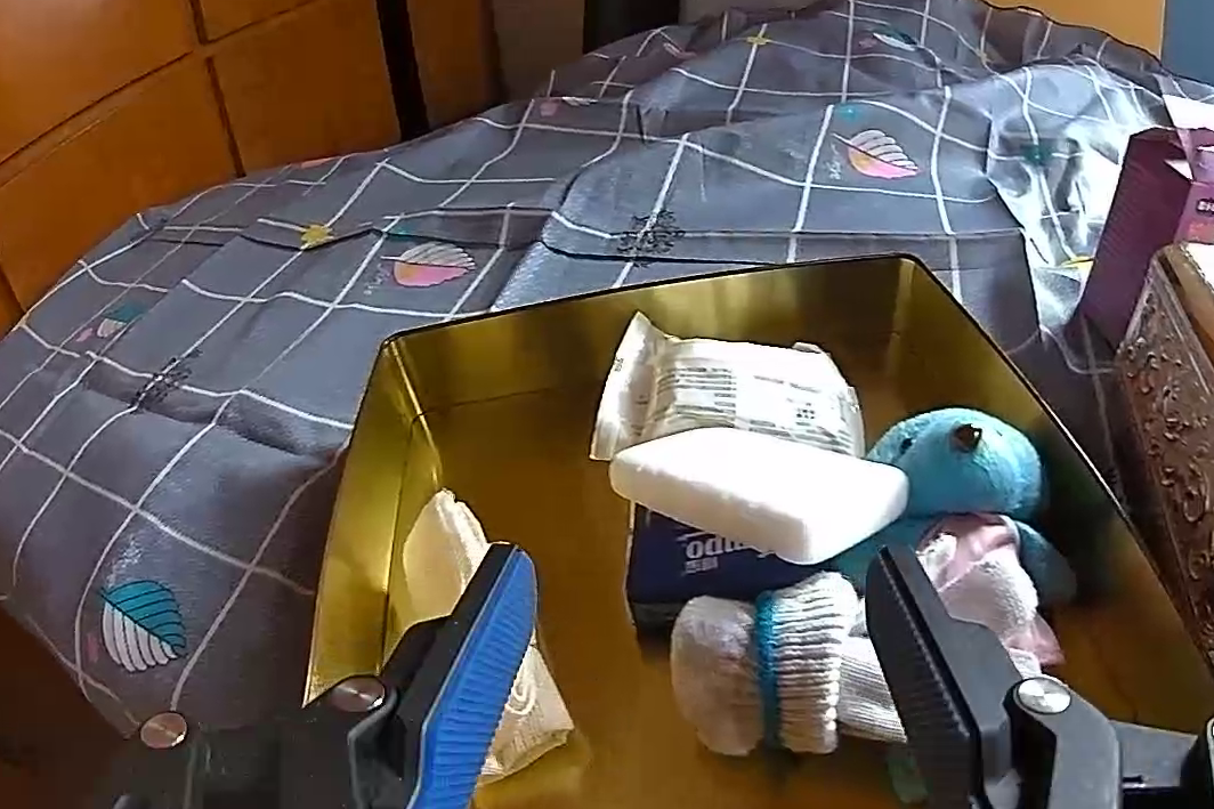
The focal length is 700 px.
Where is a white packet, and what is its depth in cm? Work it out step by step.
Location: (666, 382)
Opposite edges: (604, 387), (848, 384)
Apparent size = √((848 − 604)² + (387 − 384)²) = 244 px
Actual size ≈ 11.2 cm
Distance = focal length × actual size / apparent size = 700 × 11.2 / 244 = 32.1 cm
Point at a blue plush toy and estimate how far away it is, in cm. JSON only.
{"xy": [964, 460], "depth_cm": 22.3}
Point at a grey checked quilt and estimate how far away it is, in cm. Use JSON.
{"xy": [140, 455], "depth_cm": 33.1}
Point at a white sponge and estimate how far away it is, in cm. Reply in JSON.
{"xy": [780, 496], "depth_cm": 22.0}
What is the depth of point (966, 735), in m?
0.069
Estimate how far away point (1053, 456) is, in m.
0.250
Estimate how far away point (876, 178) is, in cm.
54.9
